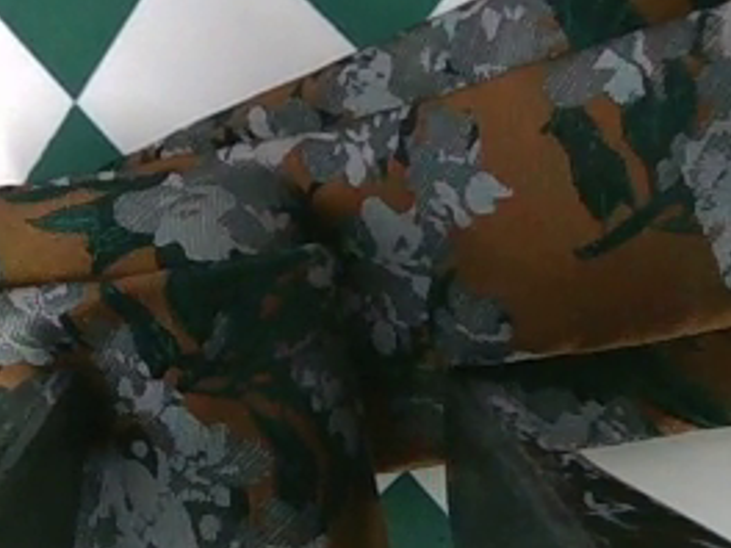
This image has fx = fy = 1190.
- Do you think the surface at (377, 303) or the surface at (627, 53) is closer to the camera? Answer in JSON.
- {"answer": "surface at (627, 53)"}
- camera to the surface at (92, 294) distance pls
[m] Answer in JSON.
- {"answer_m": 0.137}
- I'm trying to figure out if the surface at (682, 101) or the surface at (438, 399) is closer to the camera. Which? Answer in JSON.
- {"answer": "surface at (682, 101)"}
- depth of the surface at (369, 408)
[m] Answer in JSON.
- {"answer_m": 0.152}
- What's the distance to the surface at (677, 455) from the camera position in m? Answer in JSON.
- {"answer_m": 0.145}
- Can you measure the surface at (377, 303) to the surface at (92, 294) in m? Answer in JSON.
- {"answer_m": 0.035}
